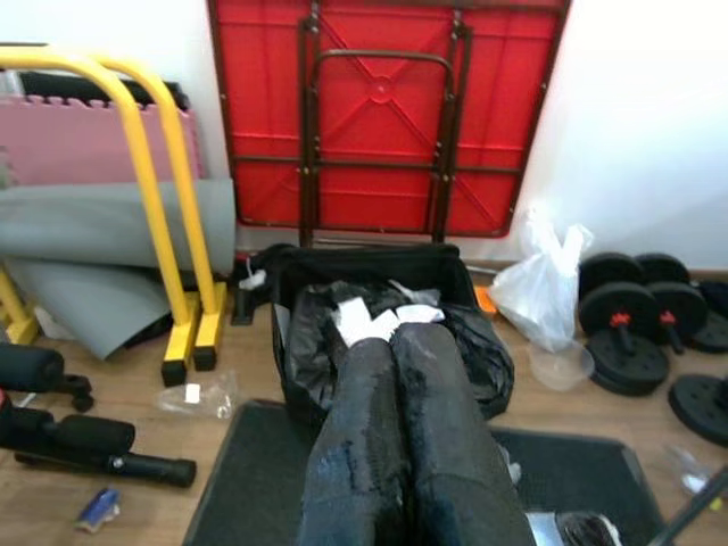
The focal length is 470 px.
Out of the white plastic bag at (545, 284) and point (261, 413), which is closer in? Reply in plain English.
Comparing how far the white plastic bag at (545, 284) and point (261, 413) are from the camera, the nearer is point (261, 413).
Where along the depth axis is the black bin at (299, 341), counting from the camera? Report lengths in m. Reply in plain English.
Relative to the camera, the black bin at (299, 341) sits at a depth of 0.99 m.
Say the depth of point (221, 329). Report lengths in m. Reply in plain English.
Relative to the camera, point (221, 329) sits at a depth of 1.34 m.
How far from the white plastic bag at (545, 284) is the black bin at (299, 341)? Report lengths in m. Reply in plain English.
The Euclidean distance from the black bin at (299, 341) to the white plastic bag at (545, 284) measures 0.76 m.
